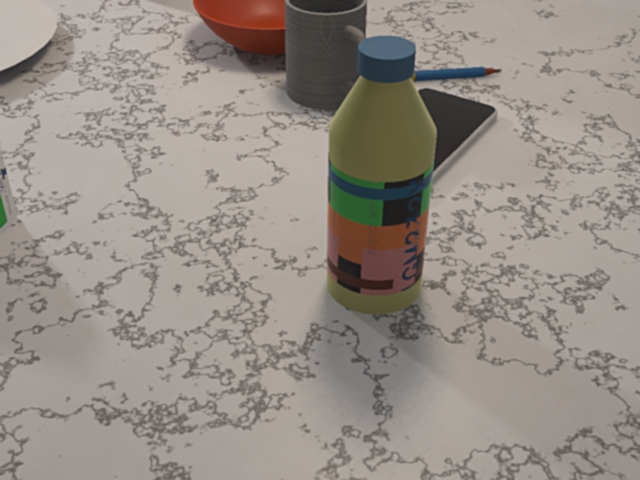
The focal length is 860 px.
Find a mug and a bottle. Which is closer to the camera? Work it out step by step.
Mug: at (323, 50), depth ≈ 69.0 cm
Bottle: at (379, 183), depth ≈ 45.9 cm
Compare the depths: 45.9 < 69.0
Answer: bottle
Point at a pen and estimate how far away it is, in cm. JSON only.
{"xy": [452, 73], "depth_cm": 76.3}
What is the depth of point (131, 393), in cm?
46.2
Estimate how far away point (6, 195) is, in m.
0.58
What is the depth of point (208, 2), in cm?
83.2
